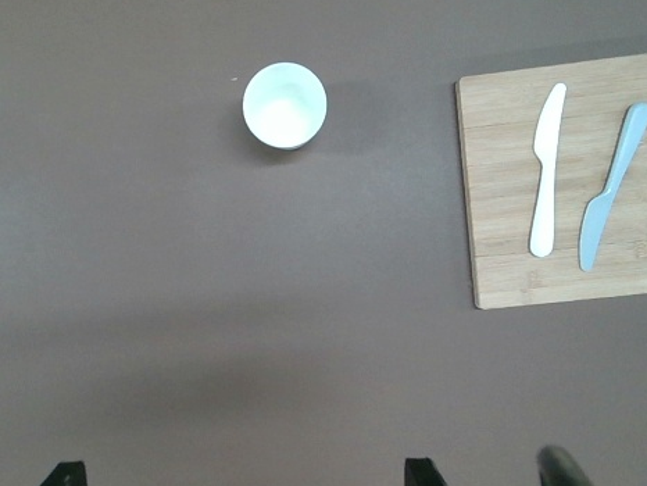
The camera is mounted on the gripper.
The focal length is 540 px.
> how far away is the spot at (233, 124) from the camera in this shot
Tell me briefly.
22.5 in from the camera.
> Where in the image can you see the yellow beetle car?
I don't see any yellow beetle car in this image.
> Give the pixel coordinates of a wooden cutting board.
(583, 202)
